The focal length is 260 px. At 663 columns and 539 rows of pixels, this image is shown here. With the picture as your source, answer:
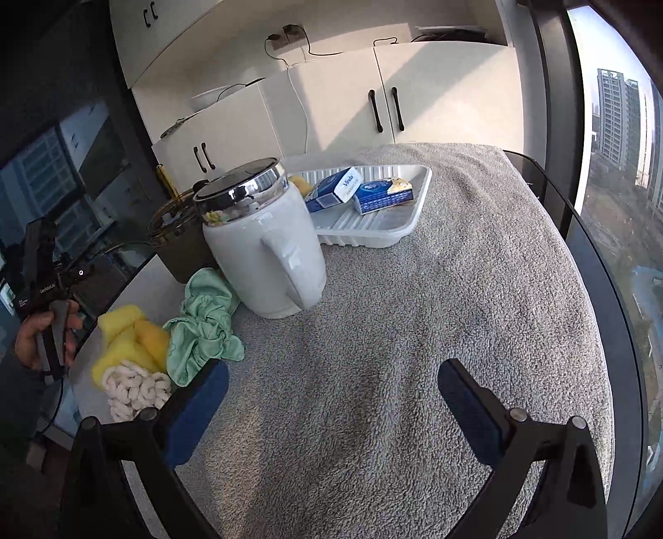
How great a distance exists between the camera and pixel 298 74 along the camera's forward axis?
548 mm

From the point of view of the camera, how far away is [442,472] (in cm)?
10.3

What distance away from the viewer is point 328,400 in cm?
15.6

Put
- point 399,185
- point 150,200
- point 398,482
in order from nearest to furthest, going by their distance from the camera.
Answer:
1. point 398,482
2. point 399,185
3. point 150,200

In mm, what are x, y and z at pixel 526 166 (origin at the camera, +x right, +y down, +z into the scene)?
(402, -251, 365)

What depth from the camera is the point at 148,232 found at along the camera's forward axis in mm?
199

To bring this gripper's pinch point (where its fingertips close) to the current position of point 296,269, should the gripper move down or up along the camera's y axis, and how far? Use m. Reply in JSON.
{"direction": "up", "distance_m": 0.048}

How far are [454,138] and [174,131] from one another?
3.642 feet

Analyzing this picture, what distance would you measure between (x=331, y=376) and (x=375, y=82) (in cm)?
71.0

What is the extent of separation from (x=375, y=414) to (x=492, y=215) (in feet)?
0.842

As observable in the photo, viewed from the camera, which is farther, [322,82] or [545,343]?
[322,82]

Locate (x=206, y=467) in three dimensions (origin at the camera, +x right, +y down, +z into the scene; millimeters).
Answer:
(-90, 128, 132)

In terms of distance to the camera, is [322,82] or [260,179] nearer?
[260,179]

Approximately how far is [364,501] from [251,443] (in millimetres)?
84

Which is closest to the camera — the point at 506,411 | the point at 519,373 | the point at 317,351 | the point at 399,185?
the point at 506,411

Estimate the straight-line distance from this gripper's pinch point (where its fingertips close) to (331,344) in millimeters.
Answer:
59

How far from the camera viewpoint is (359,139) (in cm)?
65.6

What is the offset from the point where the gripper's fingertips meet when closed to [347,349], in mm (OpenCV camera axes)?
(10, 8, 53)

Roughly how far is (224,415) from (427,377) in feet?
0.485

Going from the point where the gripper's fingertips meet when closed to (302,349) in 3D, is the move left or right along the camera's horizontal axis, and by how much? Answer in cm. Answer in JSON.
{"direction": "left", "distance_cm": 2.4}

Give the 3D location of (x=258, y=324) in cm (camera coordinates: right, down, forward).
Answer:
(-6.7, 3.3, 22.2)

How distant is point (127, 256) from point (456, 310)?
2230 mm

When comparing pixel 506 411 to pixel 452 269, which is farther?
pixel 452 269

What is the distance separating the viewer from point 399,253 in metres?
0.243

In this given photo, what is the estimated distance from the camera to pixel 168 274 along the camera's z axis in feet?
1.155

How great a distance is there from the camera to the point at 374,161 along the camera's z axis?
0.471m

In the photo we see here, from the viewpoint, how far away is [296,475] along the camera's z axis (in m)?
0.122
